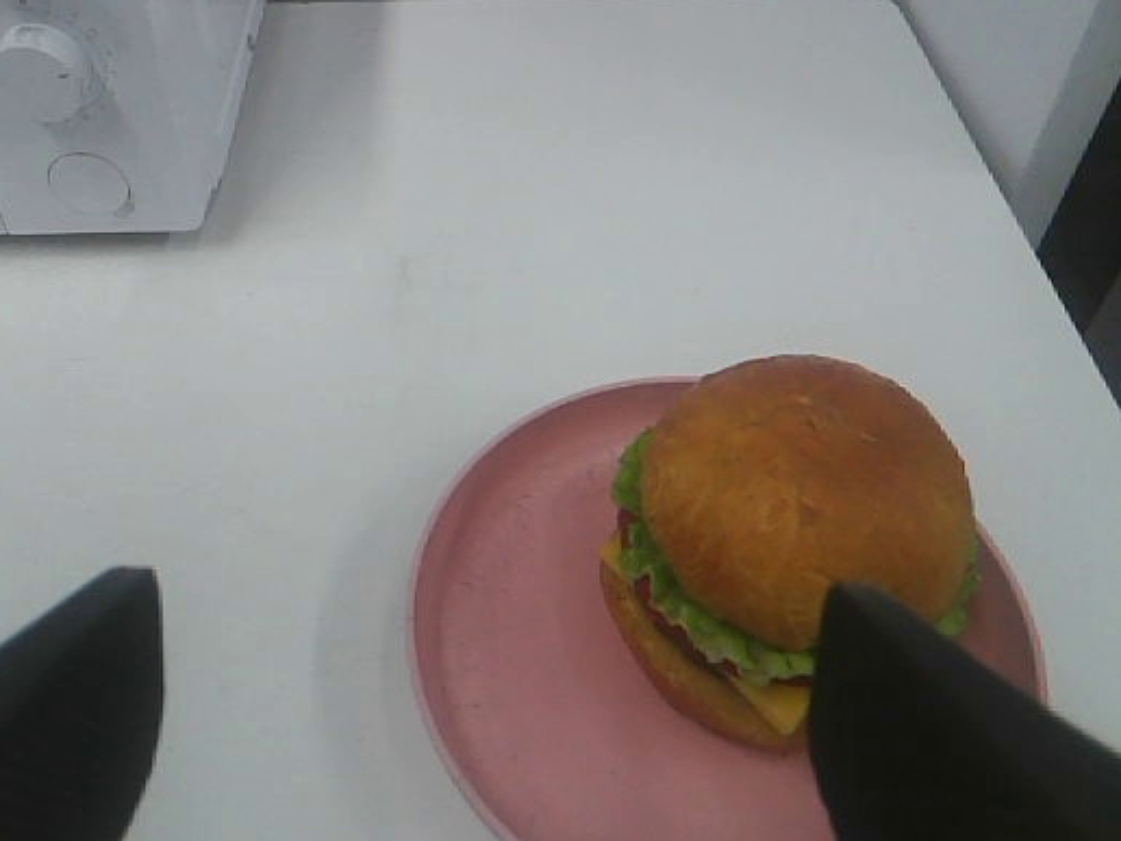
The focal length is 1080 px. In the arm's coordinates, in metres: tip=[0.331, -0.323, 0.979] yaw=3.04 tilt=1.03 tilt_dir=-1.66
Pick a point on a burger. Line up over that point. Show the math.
Burger: pixel (794, 542)
Spot straight below the gripper: below the picture
Error right in the picture ≈ 0.085 m
Error up in the picture ≈ 0.101 m
Picture right, in the arm's axes = (cos(yaw), sin(yaw)) = (cos(3.04), sin(3.04)) = (-0.995, 0.101)
Picture up, in the arm's axes = (-sin(yaw), cos(yaw)) = (-0.101, -0.995)
Move = error right × picture right + error up × picture up = 0.085 × (-0.995, 0.101) + 0.101 × (-0.101, -0.995) = (-0.095, -0.092) m
Target = tip + move = (0.331, -0.323) + (-0.095, -0.092) = (0.236, -0.415) m
Distance to move = √((-0.095)² + (-0.092)²) = 0.132 m
Already lined up (within 0.02 m)? 0.132 ≥ 0.02, so no
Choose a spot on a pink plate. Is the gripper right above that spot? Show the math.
Pink plate: pixel (522, 694)
Spot straight below the gripper: below the picture
Error right in the picture ≈ 0.011 m
Error up in the picture ≈ 0.091 m
Picture right, in the arm's axes = (cos(yaw), sin(yaw)) = (cos(3.04), sin(3.04)) = (-0.995, 0.101)
Picture up, in the arm's axes = (-sin(yaw), cos(yaw)) = (-0.101, -0.995)
Move = error right × picture right + error up × picture up = 0.011 × (-0.995, 0.101) + 0.091 × (-0.101, -0.995) = (-0.020, -0.089) m
Target = tip + move = (0.331, -0.323) + (-0.020, -0.089) = (0.311, -0.412) m
Distance to move = √((-0.020)² + (-0.089)²) = 0.091 m
Lined up (within 0.02 m)? 0.091 ≥ 0.02, so no
